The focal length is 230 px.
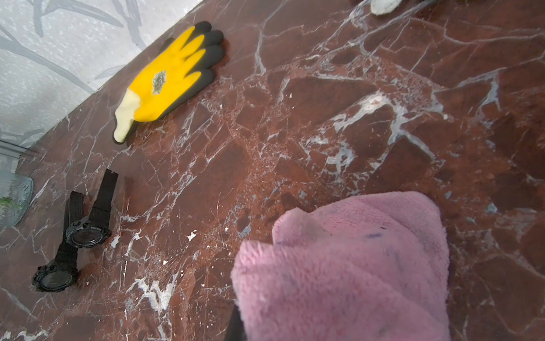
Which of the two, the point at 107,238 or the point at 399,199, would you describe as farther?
the point at 107,238

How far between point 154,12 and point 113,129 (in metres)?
0.237

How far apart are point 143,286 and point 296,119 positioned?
0.895ft

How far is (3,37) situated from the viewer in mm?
418

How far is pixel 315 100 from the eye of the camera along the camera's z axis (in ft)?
0.834

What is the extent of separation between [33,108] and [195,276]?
704 millimetres

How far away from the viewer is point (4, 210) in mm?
482

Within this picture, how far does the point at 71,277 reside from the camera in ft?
1.092

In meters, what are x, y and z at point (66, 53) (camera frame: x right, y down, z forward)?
(-0.462, -0.244, 0.471)

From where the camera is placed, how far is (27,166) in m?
0.592

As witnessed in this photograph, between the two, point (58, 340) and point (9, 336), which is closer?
point (58, 340)

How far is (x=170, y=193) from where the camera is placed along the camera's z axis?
1.011ft

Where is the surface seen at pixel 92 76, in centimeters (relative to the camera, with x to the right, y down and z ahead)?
(-44.9, -21.7, 52.8)

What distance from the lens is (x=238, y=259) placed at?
8.8 cm

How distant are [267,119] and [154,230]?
0.209 metres

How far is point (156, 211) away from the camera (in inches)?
12.19

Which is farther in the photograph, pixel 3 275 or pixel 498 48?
pixel 3 275

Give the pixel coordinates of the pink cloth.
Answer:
[348,274]
